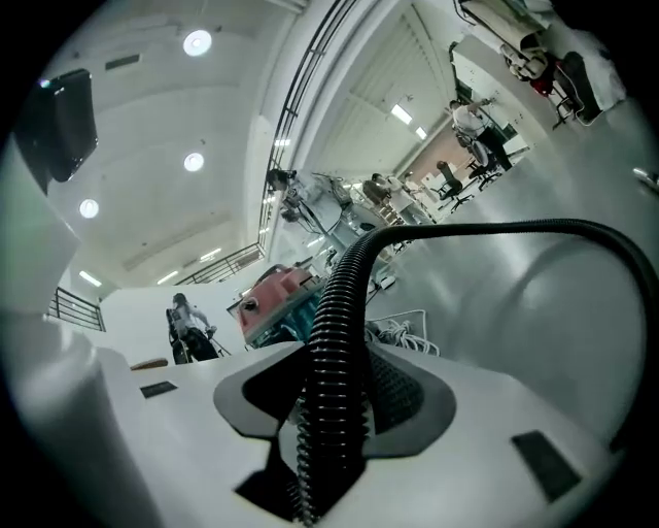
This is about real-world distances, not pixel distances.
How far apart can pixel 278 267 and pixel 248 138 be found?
5.11 meters

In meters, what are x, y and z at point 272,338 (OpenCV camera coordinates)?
(-0.140, 0.169, 0.326)

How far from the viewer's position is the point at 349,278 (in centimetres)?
12.6

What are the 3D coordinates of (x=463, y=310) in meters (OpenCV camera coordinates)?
(0.376, 0.131, 0.360)

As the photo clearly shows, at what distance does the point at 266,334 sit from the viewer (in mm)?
331

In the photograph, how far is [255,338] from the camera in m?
0.34

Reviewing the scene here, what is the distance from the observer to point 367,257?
0.461 ft

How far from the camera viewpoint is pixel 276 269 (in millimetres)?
482

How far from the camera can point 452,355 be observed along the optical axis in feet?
0.91

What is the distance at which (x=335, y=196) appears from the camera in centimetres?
140.2

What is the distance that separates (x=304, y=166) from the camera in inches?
105.08

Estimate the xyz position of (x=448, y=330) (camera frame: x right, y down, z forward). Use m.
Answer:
(0.318, 0.180, 0.353)

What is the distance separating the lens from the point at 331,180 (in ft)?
4.57
